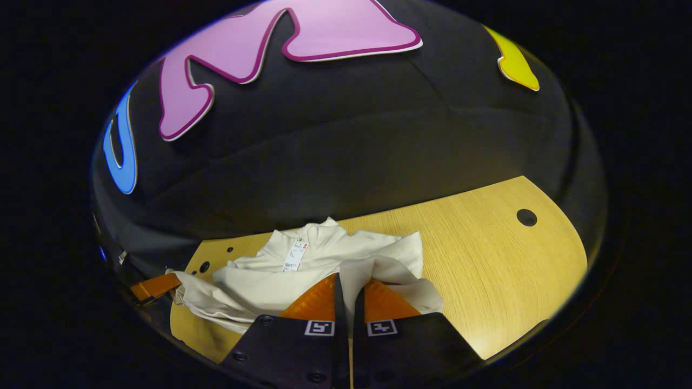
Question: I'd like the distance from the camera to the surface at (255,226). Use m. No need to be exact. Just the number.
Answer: 0.38

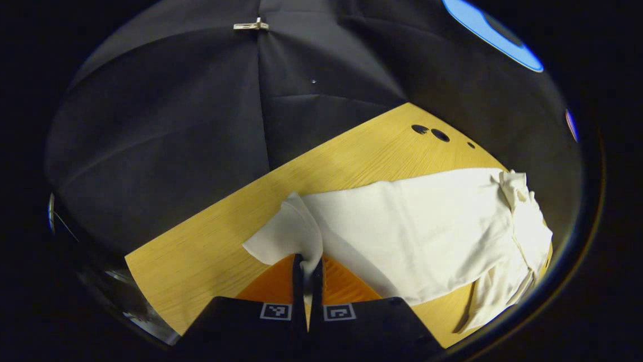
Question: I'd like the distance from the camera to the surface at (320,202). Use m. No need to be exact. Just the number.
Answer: 0.20

